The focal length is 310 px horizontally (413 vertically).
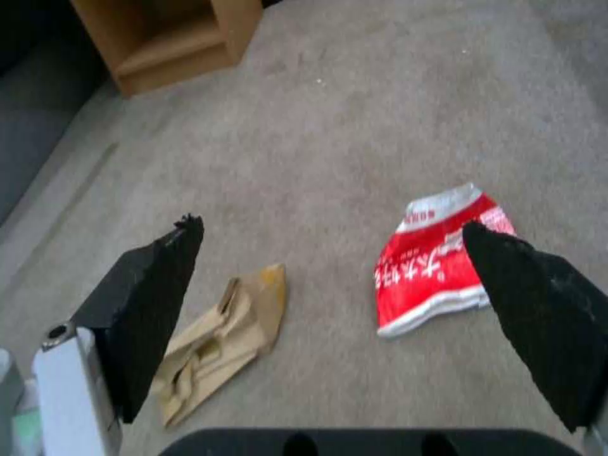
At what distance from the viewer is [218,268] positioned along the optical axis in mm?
458

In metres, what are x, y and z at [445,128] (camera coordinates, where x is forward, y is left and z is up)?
(0.482, -0.220, 0.117)

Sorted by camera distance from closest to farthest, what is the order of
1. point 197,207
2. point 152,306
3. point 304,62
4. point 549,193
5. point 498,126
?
point 152,306 → point 549,193 → point 498,126 → point 197,207 → point 304,62

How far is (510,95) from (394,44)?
274mm

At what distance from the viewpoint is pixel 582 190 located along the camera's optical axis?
14.09 inches

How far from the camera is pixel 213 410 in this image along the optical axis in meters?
0.342

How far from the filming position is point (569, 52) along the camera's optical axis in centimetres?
49.4

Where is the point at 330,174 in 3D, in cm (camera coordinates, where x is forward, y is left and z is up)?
(50.1, -4.2, 6.5)

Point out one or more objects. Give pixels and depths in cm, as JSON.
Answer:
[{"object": "tan paper scrap", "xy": [222, 335], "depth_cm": 33.8}, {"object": "red-and-white packet", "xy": [437, 266], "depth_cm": 33.9}]

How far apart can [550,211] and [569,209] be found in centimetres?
1.8

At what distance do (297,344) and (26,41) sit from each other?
3.147 ft

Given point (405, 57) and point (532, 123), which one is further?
point (405, 57)

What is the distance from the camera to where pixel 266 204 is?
0.505 metres

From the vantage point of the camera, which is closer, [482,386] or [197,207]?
[482,386]

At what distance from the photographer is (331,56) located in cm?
72.7

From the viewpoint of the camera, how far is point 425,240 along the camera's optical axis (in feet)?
1.105

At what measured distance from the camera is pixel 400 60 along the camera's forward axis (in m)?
0.627

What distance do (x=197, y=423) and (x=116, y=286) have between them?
30.6 cm
